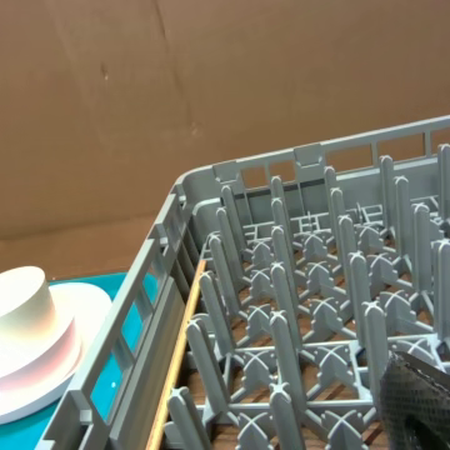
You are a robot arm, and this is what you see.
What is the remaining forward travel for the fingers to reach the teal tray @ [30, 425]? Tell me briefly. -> Something like 15.8 cm.
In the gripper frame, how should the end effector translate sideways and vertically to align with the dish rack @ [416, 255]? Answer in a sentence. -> To line the gripper up with the dish rack @ [416, 255] in its own frame, it should move 18.2 cm right and 8.6 cm down.
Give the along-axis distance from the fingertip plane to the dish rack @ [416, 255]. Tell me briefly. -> Approx. 21.2 cm.
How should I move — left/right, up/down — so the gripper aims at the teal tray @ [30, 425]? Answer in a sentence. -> Move 12.8 cm left and 21.6 cm down to align with the teal tray @ [30, 425].
